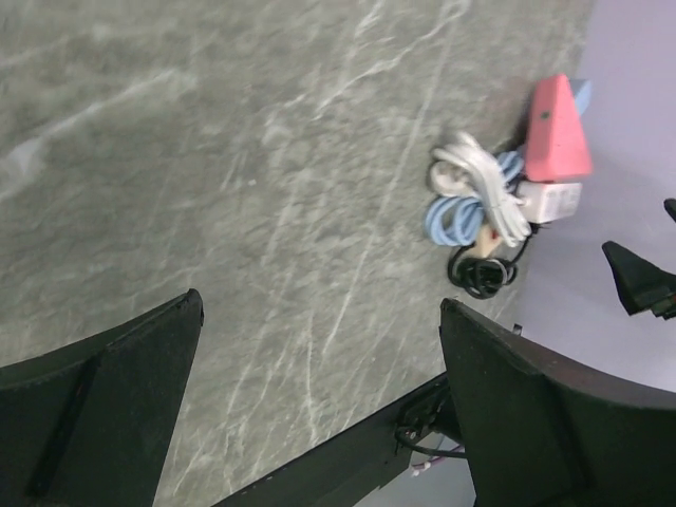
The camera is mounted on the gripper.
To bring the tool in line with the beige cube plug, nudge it right.
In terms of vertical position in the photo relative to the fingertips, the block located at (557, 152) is further up.
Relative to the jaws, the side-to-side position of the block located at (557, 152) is 0.258 m right.
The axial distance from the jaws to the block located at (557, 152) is 0.319 m.
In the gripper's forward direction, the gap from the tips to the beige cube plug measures 0.251 m.
